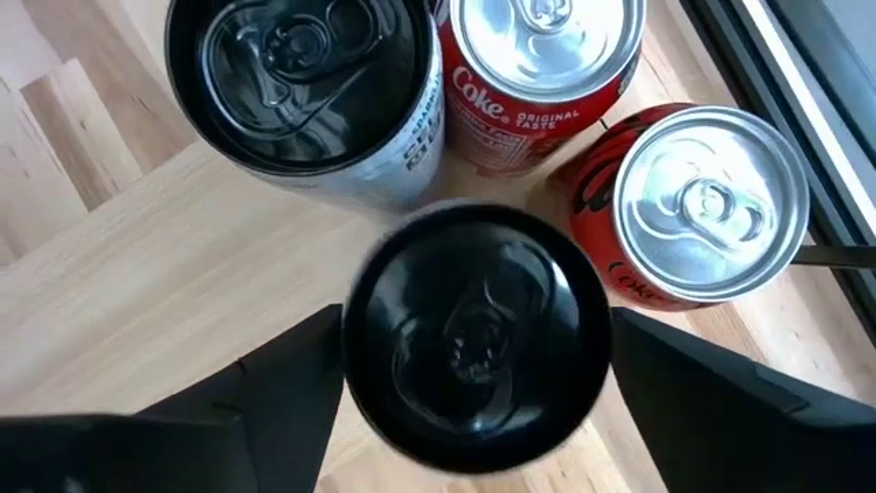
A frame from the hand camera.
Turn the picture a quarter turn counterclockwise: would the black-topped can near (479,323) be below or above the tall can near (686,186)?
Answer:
below
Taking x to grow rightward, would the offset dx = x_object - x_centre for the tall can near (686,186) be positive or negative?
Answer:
positive
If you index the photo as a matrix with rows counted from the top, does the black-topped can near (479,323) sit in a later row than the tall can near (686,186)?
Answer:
yes
